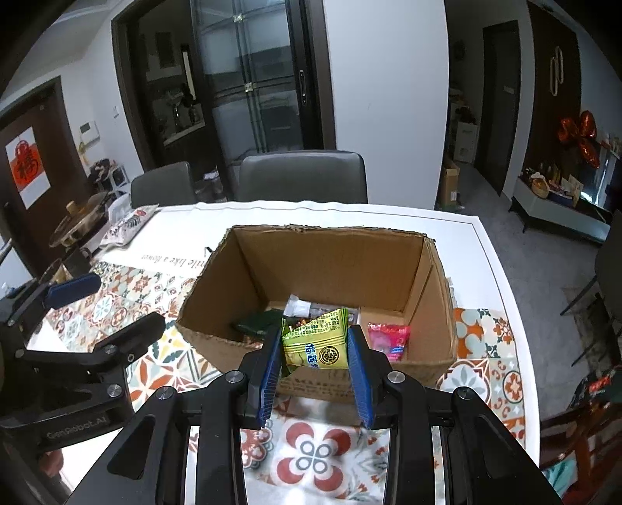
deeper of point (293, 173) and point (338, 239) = point (293, 173)
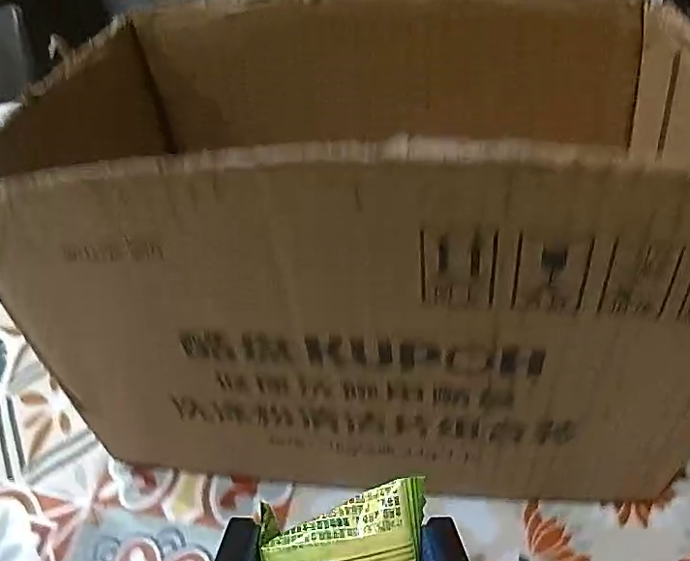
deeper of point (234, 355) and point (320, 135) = point (320, 135)
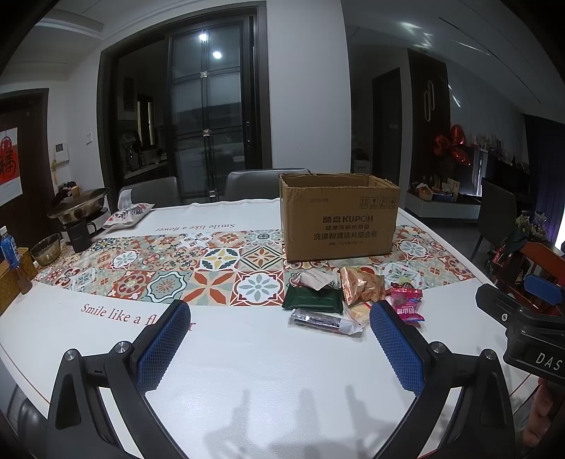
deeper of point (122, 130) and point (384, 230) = point (122, 130)
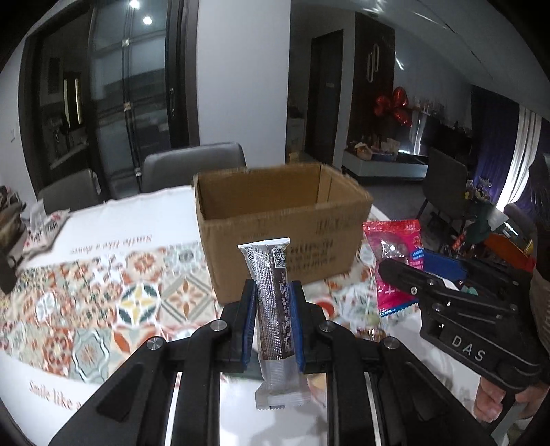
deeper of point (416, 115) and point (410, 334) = point (416, 115)
